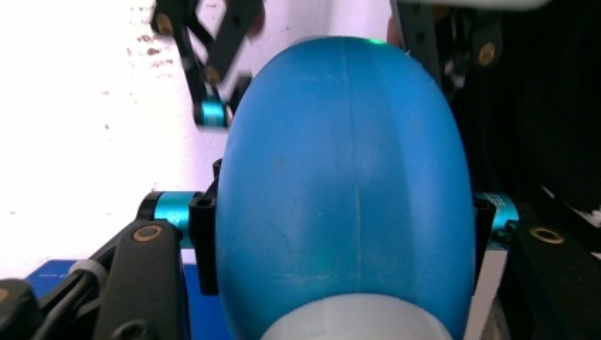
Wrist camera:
Report the depth value at the blue bottle at 347,184.
Answer:
Maybe 64 mm.
Report the depth value at the point at 328,126.
Answer:
Maybe 66 mm.
Report the depth value at the point at 255,88.
Answer:
Maybe 77 mm.
